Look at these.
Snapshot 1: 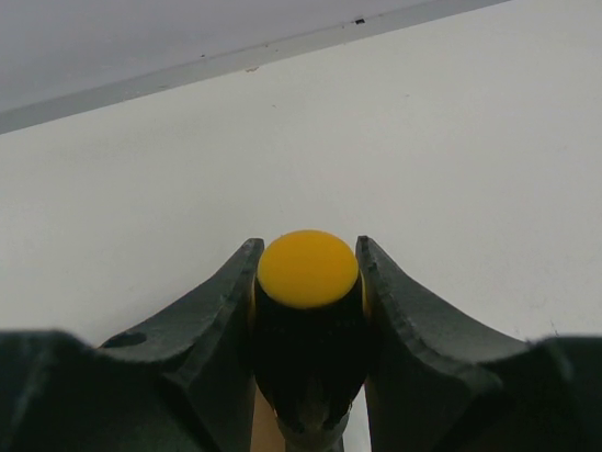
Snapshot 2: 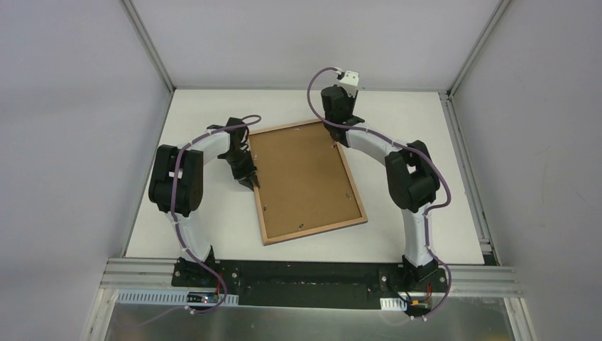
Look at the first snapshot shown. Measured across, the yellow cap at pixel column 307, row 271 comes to 2.2 cm.
